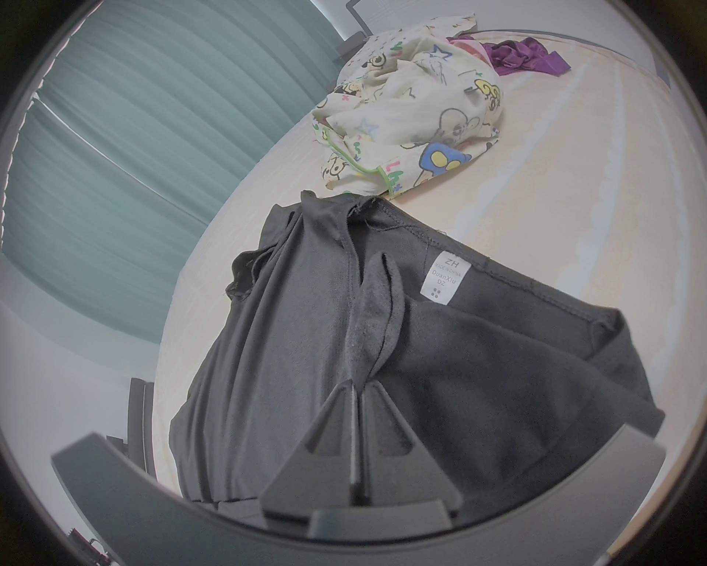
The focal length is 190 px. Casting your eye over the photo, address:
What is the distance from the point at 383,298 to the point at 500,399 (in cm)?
8.0

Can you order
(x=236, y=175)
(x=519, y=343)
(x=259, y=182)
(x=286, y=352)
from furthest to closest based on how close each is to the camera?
(x=236, y=175) → (x=259, y=182) → (x=286, y=352) → (x=519, y=343)

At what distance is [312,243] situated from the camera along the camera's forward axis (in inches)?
7.39

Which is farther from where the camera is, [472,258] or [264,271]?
[264,271]

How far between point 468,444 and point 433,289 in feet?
0.27

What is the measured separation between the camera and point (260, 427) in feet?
0.43

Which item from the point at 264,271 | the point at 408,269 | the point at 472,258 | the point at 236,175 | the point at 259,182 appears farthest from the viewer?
the point at 236,175

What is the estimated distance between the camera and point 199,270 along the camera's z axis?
0.55 metres

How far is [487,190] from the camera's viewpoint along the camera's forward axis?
114mm

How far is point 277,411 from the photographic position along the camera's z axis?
130mm

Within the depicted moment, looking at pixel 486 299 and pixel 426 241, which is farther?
pixel 426 241

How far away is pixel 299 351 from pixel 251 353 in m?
0.06

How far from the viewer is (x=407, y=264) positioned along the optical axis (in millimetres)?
124

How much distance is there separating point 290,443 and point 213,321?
0.27 m

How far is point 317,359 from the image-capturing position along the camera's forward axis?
132mm

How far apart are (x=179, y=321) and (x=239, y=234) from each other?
412 millimetres

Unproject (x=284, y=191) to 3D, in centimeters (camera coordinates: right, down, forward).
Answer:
(-13.2, -17.5, 33.2)

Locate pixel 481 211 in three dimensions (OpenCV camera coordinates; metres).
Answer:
(0.088, -0.050, 0.112)

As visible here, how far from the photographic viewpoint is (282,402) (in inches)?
5.16

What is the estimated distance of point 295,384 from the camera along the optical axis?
0.13 meters

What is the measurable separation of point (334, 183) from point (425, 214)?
0.266 ft

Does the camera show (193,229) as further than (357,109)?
Yes

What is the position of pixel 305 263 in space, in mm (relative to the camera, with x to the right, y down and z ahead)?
(-47, -19, 183)
